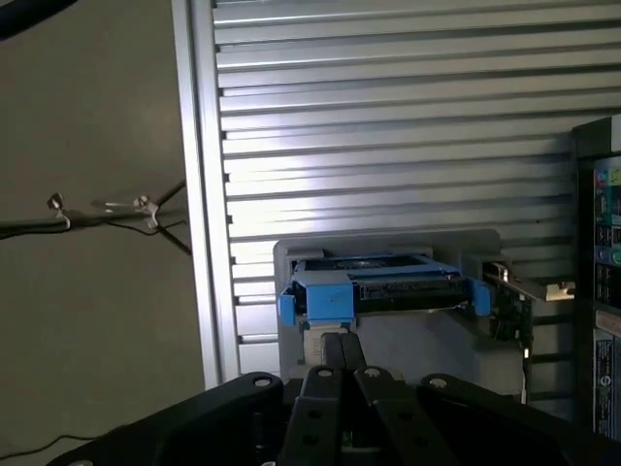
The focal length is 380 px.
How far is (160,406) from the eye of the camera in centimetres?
125.1

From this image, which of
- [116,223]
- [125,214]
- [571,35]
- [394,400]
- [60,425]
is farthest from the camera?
[60,425]

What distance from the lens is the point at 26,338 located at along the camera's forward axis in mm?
1253

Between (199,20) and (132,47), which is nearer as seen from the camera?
(199,20)

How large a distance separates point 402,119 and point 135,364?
48.12 inches

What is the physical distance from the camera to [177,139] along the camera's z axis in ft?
3.922

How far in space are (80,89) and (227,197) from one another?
1.141 meters

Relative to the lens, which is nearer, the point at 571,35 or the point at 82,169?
the point at 571,35

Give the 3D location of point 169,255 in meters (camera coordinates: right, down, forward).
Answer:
(-0.445, 0.059, 1.204)

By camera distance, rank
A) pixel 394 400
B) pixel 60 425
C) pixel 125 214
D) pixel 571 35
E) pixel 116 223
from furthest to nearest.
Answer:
pixel 60 425, pixel 125 214, pixel 116 223, pixel 571 35, pixel 394 400

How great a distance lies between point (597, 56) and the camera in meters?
0.354

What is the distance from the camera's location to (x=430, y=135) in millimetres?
361

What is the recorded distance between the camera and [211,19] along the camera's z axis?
355 millimetres

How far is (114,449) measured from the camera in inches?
2.94

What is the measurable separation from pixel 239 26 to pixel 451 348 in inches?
13.35

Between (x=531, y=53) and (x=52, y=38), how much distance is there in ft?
4.588

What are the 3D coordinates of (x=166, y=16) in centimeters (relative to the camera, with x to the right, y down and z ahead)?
(-44.5, -68.4, 116.8)

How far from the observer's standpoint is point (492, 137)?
362 millimetres

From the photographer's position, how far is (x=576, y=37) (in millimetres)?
352

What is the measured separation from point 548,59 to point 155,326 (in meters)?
1.222

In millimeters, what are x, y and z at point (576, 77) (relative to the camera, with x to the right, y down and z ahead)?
(251, -151, 356)

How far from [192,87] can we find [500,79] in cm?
29.0

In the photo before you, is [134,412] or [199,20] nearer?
[199,20]
